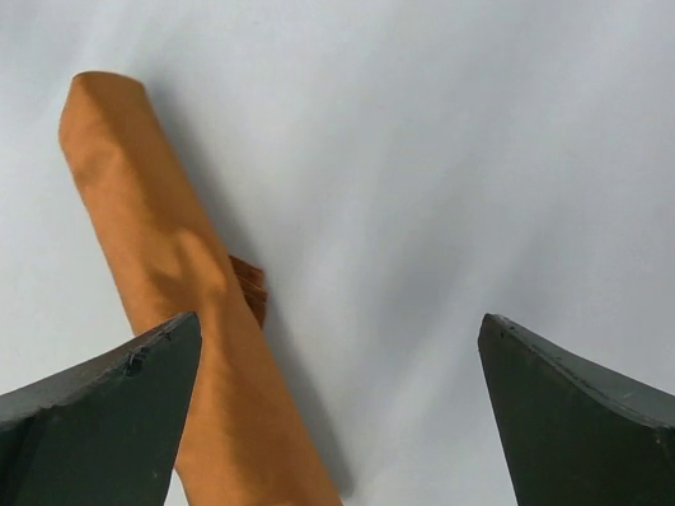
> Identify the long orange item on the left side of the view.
It looks like a folded piece of cloth.
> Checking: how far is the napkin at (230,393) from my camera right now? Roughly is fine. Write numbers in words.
Twenty-two centimetres.
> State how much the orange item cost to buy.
Can't tell from the photo.
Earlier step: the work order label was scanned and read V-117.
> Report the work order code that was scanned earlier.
V-117
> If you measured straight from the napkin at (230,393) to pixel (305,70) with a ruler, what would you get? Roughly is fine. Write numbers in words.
Eighteen centimetres.
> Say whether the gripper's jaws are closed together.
No, the two jaws are wide apart.
